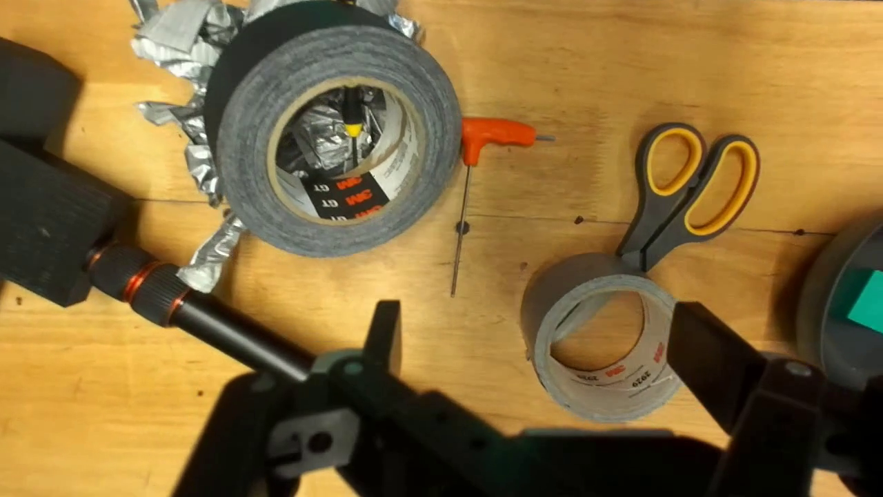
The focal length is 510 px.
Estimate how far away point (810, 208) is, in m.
0.332
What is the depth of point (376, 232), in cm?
29.7
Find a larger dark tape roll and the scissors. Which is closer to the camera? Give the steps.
Larger dark tape roll: pixel (320, 45), depth ≈ 22.0 cm
Scissors: pixel (663, 230), depth ≈ 32.9 cm
Depths: 22.0 < 32.9
Answer: larger dark tape roll
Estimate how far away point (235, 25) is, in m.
0.273
